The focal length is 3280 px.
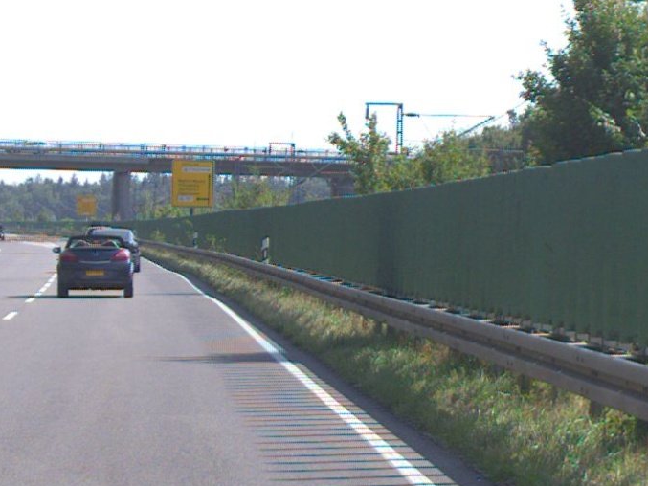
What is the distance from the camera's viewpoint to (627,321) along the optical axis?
21.7 metres

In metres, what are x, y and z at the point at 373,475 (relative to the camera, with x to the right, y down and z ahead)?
(0.29, 1.37, 19.42)

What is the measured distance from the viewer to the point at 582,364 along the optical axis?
2196cm

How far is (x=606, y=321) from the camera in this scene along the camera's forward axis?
74.5ft

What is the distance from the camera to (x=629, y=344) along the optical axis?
21976mm

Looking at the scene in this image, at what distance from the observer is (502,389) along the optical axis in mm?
26811

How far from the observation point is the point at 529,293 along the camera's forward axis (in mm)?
27670

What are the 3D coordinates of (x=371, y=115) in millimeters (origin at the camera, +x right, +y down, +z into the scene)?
(1130, -3016, 78104)

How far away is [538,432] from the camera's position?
21883 mm

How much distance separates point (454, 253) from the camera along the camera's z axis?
34958 mm

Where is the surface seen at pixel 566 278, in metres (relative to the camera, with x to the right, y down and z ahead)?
(1.85, 0.27, 25.15)

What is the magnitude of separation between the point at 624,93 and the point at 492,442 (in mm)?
17527

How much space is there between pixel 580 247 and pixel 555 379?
1.97 meters

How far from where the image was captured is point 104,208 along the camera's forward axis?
6902cm
